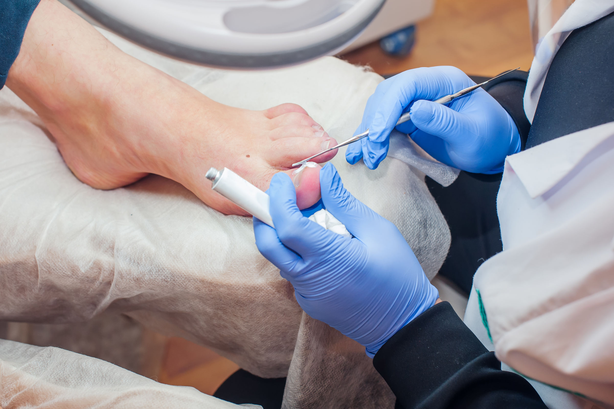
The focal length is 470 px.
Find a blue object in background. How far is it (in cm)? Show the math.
Pixel: (399, 41)
Endpoints: (383, 50), (415, 33)
Apparent size = sqrt((415 - 383)^2 + (50 - 33)^2) = 36 px
Physical size: about 5.4 cm
Distance = focal length * physical size / apparent size = 470 * 5.4 / 36 = 70.5 cm
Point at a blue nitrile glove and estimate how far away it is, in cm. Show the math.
Pixel: (346, 264)
Endpoints: (268, 193), (408, 321)
Apparent size = sqrt((408 - 268)^2 + (321 - 193)^2) = 190 px
Physical size: about 11.8 cm
Distance = focal length * physical size / apparent size = 470 * 11.8 / 190 = 29.2 cm
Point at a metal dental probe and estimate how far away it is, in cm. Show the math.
Pixel: (404, 116)
Endpoints: (292, 166), (519, 67)
Apparent size = sqrt((519 - 292)^2 + (166 - 67)^2) = 248 px
Physical size: about 17.3 cm
Distance = focal length * physical size / apparent size = 470 * 17.3 / 248 = 32.8 cm
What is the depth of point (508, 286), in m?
0.25
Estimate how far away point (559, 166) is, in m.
0.25
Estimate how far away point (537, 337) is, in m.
0.23
